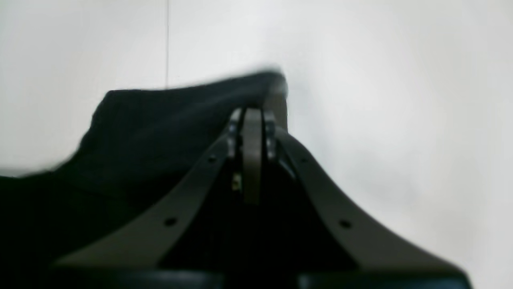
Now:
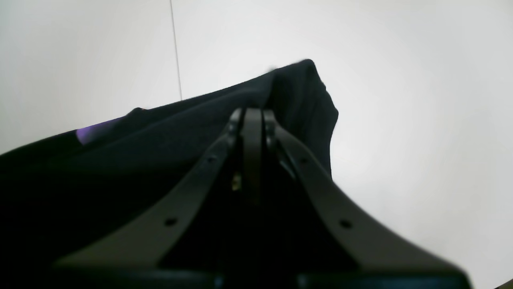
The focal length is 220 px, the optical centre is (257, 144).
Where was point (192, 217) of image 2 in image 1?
on the gripper
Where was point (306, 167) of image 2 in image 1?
on the gripper
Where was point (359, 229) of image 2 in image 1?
on the gripper
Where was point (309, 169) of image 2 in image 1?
on the gripper
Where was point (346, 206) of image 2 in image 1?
on the gripper
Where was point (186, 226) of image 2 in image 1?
on the gripper
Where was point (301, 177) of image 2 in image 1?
on the gripper
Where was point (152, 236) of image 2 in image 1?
on the gripper
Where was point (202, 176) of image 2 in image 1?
on the gripper
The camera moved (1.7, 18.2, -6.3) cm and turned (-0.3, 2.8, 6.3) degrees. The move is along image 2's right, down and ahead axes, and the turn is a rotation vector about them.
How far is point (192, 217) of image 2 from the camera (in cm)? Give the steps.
In image 1: it moves with the camera, so can't triangulate
Depth ~ 5.9 cm
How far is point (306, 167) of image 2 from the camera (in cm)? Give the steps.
In image 1: it moves with the camera, so can't triangulate
Depth ~ 8.0 cm
